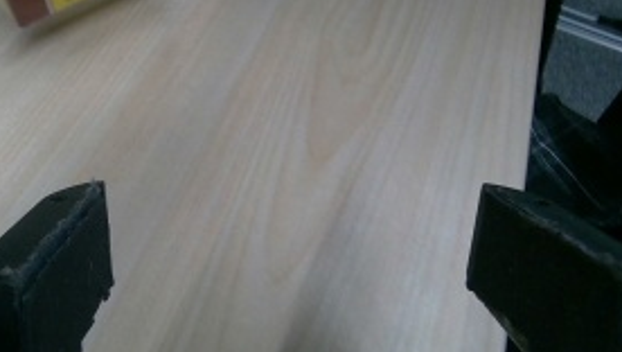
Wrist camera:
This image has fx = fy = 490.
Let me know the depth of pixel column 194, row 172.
15.1 cm
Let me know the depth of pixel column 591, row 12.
121.1 cm
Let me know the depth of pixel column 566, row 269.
7.7 cm
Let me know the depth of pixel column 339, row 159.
16.5 cm
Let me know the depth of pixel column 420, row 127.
17.9 cm
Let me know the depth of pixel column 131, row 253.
13.4 cm
